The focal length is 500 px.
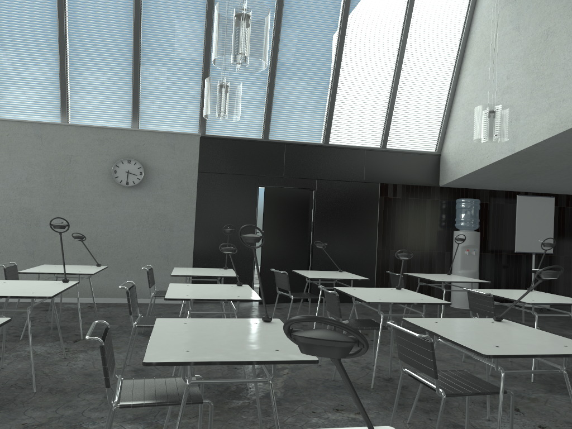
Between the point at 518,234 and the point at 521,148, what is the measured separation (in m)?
2.35

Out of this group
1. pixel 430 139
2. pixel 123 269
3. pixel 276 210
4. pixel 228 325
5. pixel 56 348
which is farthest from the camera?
pixel 430 139

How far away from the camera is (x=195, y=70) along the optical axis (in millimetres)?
7353

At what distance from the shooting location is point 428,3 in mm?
7640

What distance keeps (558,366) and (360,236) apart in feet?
18.4

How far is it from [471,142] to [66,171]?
19.5ft

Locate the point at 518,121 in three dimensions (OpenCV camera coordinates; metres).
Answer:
(3.03, -1.21, 6.46)

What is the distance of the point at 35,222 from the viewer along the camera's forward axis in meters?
6.92

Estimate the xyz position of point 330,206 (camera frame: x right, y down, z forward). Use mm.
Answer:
(717, -131, 7998)

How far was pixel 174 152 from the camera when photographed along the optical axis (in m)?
7.33

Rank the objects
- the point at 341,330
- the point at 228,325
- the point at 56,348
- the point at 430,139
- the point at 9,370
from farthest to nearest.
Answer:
the point at 430,139 > the point at 341,330 > the point at 56,348 > the point at 9,370 > the point at 228,325

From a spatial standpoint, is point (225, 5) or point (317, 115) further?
point (317, 115)

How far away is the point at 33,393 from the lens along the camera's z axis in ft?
11.0

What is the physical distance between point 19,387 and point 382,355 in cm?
308

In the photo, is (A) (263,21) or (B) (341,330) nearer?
(A) (263,21)

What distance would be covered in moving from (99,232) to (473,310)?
5.11 metres

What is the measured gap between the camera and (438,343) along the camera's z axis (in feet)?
9.82

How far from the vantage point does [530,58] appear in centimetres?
632

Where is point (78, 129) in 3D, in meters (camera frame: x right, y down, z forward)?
(-2.97, -1.22, 7.08)

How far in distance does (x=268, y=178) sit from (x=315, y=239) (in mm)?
1223

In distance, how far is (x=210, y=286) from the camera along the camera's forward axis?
169 inches

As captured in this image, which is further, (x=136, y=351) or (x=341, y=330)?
(x=341, y=330)

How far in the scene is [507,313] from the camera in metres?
7.65
